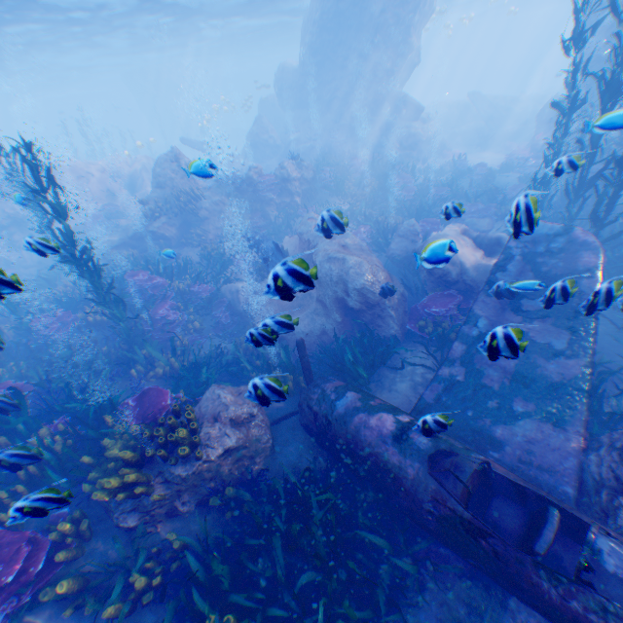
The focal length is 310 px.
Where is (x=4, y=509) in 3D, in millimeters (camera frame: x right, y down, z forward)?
(-5307, 3423, 5383)

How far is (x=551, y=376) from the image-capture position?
577cm

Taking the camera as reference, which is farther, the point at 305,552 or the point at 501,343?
the point at 305,552

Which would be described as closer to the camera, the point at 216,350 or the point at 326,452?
the point at 326,452

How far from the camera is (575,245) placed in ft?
22.7

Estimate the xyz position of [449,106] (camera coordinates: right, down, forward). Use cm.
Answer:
(1480, -2202, 3347)

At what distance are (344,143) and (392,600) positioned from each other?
27207 mm

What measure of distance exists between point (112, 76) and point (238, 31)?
28.4 meters

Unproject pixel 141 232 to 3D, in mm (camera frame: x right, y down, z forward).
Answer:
(-8244, -3850, 15117)

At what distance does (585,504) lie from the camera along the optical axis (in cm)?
461

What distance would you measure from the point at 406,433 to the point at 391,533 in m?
1.66

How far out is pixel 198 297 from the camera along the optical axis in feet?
41.0

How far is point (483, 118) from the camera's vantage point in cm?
3025

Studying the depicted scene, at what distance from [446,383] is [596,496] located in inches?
106

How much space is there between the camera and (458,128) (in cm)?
3134

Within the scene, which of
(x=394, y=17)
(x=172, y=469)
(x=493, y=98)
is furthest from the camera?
(x=493, y=98)

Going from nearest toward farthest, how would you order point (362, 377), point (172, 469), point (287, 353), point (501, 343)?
1. point (501, 343)
2. point (172, 469)
3. point (362, 377)
4. point (287, 353)

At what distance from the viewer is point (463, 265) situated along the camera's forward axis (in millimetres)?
8836

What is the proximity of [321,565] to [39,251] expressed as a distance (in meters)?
6.31

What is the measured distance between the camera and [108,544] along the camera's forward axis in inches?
205

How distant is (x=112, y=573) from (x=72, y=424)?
300cm

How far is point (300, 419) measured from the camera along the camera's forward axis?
6777mm

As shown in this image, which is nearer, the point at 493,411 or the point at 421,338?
the point at 493,411
